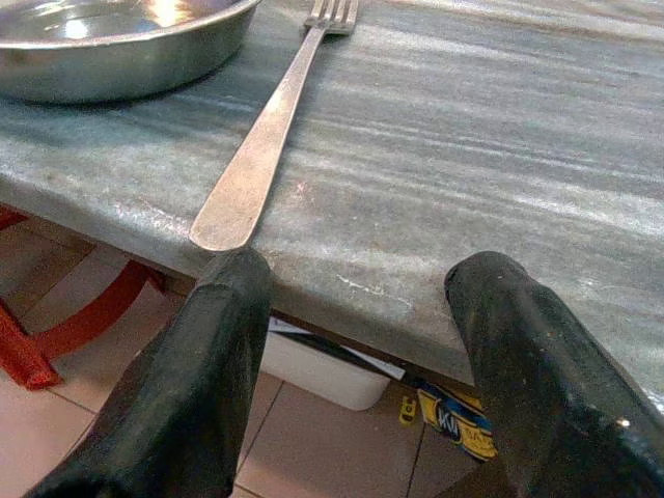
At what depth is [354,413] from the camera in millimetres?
729

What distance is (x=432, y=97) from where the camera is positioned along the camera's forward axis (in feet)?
0.553

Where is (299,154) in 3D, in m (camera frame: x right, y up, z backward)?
(-0.010, 0.030, -0.139)

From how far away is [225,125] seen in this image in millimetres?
147

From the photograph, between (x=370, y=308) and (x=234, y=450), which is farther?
(x=370, y=308)

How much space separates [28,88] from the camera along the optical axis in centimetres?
13.2

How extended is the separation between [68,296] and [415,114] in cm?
89.0

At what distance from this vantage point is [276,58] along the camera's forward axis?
18.0cm

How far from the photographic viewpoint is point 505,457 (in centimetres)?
7.6

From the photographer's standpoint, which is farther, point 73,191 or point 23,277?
point 23,277

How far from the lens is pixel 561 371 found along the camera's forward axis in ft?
0.199

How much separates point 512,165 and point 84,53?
140 millimetres

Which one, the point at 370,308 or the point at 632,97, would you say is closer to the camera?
the point at 370,308

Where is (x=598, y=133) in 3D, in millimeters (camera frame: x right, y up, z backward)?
(105, 43, -160)

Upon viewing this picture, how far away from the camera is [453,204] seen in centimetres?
12.8

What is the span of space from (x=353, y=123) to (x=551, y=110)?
3.34 inches

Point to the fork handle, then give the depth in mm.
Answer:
(275, 125), 145 mm

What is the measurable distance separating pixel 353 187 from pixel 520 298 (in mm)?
66
